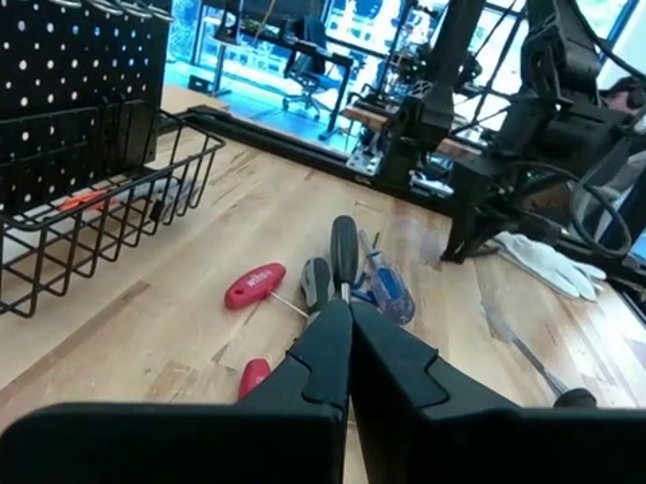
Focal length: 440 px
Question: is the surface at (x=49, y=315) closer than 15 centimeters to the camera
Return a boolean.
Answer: false

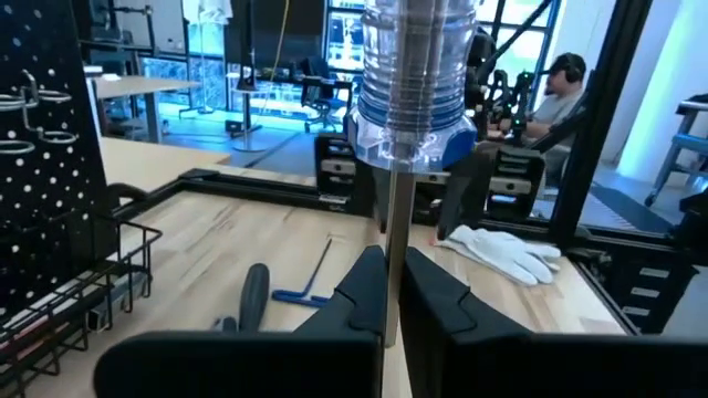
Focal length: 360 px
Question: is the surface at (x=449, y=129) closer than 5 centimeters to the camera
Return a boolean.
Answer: false

